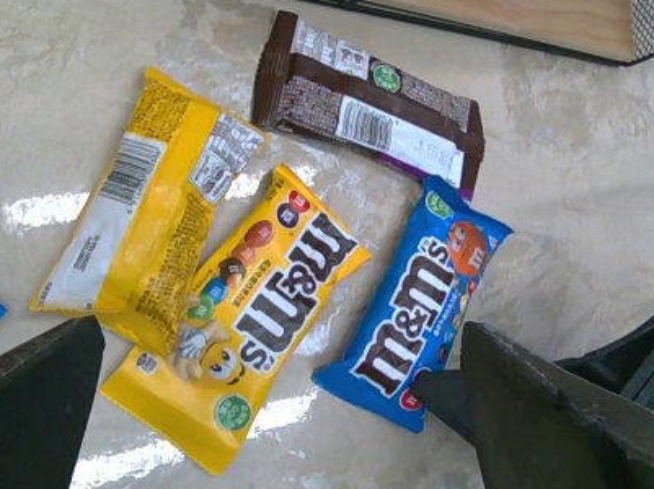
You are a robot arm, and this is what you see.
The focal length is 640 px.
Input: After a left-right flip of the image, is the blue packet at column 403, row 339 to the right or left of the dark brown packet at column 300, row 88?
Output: left
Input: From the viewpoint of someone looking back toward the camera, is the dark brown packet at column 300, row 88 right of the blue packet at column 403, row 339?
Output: yes
